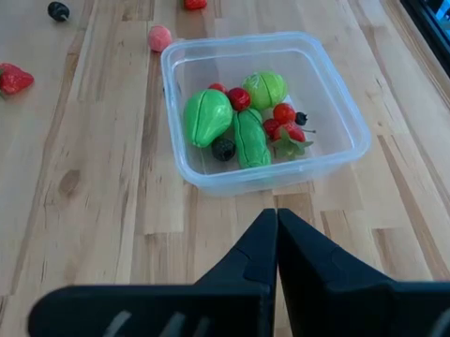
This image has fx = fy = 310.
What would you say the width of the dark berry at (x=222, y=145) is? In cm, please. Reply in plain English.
It measures about 2.5 cm.

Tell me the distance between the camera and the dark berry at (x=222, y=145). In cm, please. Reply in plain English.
Its depth is about 31.5 cm.

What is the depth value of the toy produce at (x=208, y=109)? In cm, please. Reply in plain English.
The camera is 30.2 cm from the toy produce at (x=208, y=109).

